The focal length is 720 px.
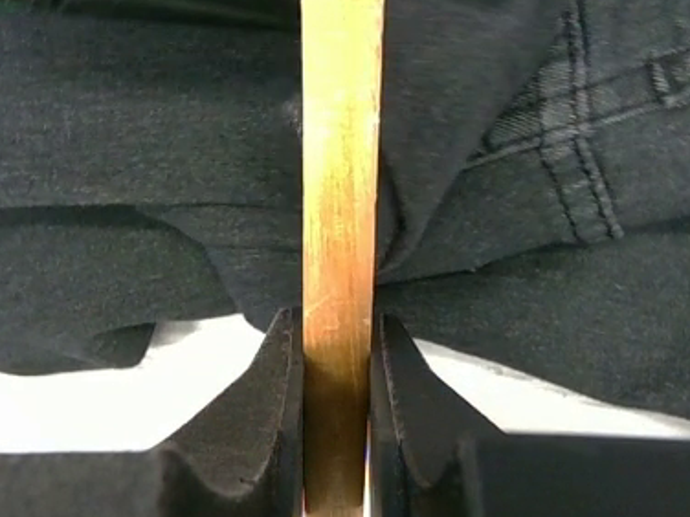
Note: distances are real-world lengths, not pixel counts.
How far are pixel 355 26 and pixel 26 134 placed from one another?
0.336 feet

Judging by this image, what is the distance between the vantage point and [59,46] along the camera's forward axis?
0.540 ft

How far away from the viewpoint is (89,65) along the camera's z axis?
16.5 cm

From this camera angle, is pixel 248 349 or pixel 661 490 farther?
pixel 248 349

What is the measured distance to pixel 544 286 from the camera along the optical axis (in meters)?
0.192

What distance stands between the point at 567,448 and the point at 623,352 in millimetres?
170

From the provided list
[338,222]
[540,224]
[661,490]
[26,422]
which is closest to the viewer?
[661,490]

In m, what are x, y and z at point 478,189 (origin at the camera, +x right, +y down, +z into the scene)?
(0.034, -0.018, 0.185)

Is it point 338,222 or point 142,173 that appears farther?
point 142,173

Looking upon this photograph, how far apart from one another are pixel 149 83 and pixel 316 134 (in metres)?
0.077

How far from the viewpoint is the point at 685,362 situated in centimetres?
19.2

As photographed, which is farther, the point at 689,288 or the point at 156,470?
the point at 689,288

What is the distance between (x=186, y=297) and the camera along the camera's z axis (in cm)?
20.3

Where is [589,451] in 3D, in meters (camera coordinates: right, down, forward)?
(0.012, 0.009, 0.035)

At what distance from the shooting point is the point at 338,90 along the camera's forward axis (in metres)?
0.102

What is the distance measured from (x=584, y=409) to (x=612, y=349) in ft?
0.063

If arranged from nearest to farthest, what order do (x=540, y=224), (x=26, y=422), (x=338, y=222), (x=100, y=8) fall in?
(x=338, y=222) → (x=100, y=8) → (x=540, y=224) → (x=26, y=422)

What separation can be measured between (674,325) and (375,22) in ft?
0.440

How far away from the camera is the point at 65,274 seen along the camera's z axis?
20.0 centimetres

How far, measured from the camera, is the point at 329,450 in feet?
0.399

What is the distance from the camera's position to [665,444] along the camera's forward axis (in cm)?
3.6

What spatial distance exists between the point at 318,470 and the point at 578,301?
0.098 m

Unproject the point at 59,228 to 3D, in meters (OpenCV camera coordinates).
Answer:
(-0.078, -0.008, 0.196)
